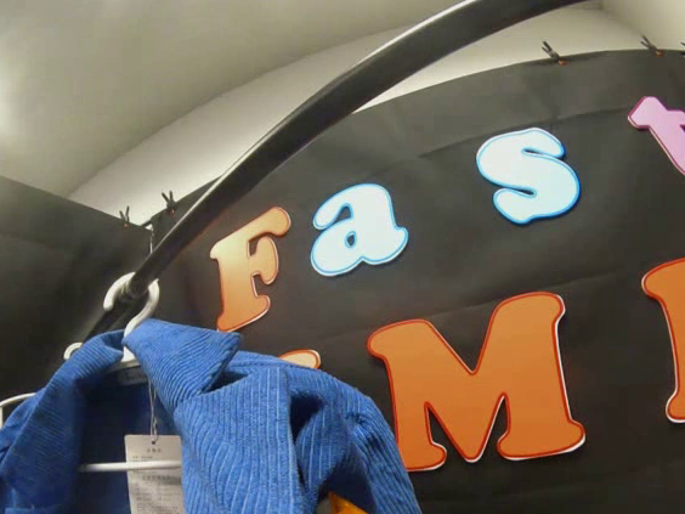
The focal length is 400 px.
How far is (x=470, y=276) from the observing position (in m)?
0.715

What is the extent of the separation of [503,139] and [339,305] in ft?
1.896

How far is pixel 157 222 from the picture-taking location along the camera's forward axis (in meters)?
1.386

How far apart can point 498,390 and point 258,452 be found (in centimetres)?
59.9

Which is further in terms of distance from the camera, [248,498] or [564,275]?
[564,275]

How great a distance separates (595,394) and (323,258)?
672 millimetres

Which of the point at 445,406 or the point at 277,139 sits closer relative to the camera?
the point at 277,139

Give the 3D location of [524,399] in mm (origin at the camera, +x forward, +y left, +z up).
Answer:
(563, -314, -252)

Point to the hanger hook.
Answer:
[131,301]

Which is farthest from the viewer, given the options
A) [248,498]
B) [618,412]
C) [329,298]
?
[329,298]

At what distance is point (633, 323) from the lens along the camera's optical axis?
0.515m

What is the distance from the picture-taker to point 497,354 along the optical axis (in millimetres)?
622

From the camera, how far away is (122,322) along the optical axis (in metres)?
0.352

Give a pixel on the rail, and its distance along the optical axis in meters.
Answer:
(371,77), 0.146 meters

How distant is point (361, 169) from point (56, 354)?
1027 mm

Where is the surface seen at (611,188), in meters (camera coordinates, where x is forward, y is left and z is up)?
(0.625, -0.526, 0.180)

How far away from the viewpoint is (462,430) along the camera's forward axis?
590 mm

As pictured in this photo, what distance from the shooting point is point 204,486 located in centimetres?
9.5

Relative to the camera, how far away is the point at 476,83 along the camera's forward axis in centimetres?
92.7
